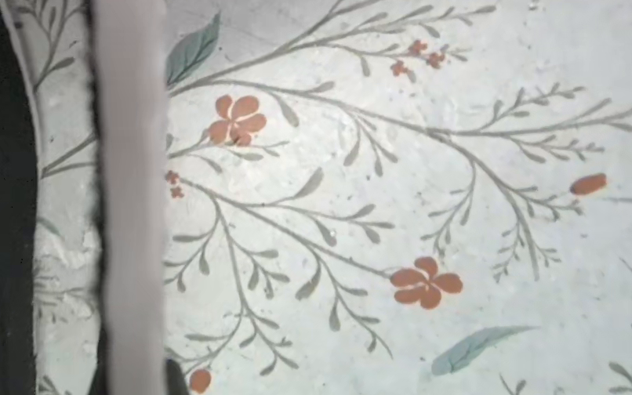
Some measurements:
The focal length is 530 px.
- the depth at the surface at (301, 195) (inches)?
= 6.1
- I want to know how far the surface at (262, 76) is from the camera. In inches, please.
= 5.3
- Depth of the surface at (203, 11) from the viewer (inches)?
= 4.9
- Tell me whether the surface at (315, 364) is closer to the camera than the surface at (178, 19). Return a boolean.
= False
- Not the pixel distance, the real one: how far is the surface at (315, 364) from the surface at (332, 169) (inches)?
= 2.6
